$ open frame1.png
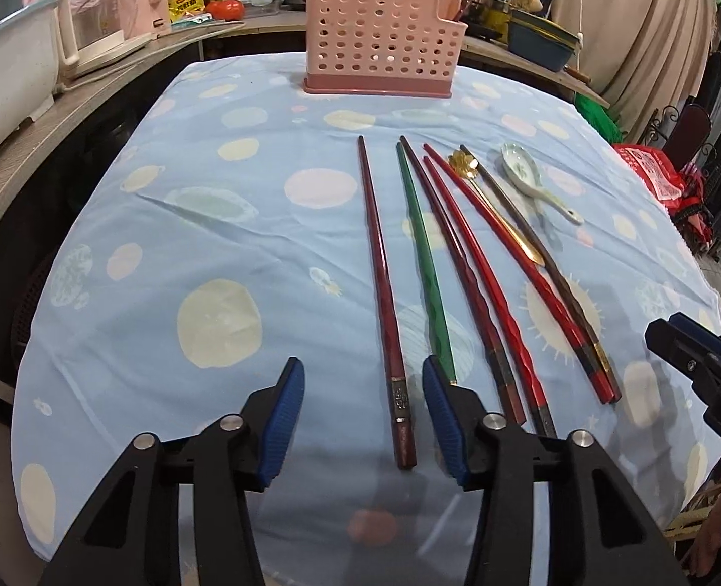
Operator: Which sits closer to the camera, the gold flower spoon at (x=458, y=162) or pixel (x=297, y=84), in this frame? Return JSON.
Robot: {"estimate": "gold flower spoon at (x=458, y=162)"}
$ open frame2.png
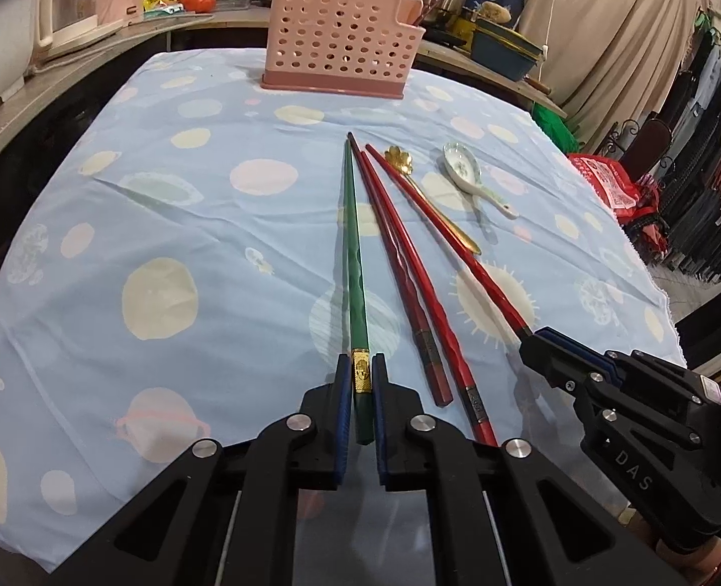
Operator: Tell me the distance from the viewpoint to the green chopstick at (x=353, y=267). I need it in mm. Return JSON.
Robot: {"estimate_mm": 165}
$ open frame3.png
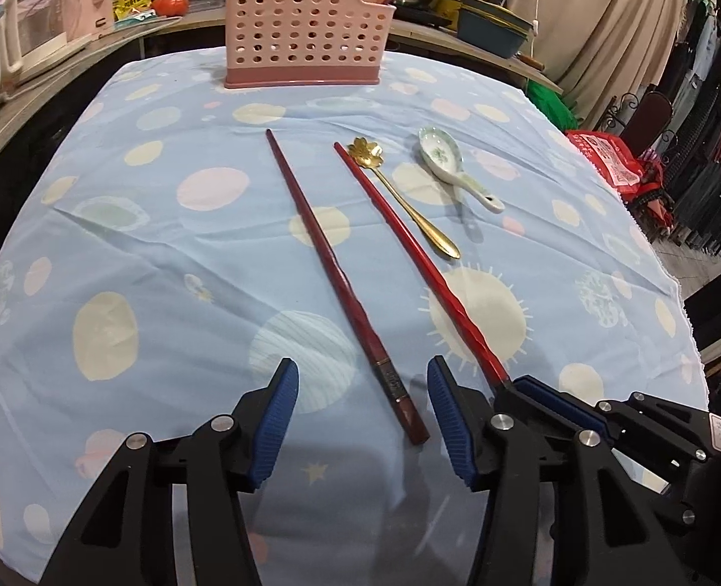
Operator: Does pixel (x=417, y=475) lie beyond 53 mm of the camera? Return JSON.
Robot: {"estimate": true}
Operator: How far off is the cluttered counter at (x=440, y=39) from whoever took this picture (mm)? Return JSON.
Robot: {"estimate_mm": 521}
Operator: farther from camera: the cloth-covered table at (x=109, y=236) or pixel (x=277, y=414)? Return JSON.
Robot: {"estimate": "cloth-covered table at (x=109, y=236)"}
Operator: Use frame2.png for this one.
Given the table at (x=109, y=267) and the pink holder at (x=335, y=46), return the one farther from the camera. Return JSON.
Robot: {"estimate": "pink holder"}
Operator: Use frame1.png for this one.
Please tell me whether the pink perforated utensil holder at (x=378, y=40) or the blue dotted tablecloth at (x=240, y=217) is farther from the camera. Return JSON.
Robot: {"estimate": "pink perforated utensil holder"}
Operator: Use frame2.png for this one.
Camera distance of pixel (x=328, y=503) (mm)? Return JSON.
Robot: {"estimate_mm": 104}
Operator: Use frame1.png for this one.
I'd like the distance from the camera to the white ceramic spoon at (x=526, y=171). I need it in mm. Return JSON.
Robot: {"estimate_mm": 235}
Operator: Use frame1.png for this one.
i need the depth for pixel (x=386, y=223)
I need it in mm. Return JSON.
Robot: {"estimate_mm": 187}
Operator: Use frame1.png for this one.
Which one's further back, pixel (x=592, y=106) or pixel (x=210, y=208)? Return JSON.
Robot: {"estimate": "pixel (x=592, y=106)"}
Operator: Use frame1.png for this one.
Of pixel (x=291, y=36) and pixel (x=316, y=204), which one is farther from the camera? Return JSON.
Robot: {"estimate": "pixel (x=291, y=36)"}
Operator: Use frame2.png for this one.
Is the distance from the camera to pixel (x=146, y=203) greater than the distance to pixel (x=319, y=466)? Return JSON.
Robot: {"estimate": true}
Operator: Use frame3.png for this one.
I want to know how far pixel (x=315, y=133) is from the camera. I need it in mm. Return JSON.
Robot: {"estimate_mm": 225}
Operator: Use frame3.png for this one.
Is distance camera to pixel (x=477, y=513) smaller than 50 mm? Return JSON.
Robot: {"estimate": false}
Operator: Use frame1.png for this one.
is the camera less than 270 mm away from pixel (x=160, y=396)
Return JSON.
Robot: {"estimate": true}
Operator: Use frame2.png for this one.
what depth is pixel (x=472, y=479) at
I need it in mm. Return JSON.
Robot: {"estimate_mm": 55}
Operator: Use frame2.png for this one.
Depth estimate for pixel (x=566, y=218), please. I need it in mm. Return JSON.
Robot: {"estimate_mm": 282}
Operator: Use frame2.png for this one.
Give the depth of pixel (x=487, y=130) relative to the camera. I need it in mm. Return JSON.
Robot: {"estimate_mm": 358}
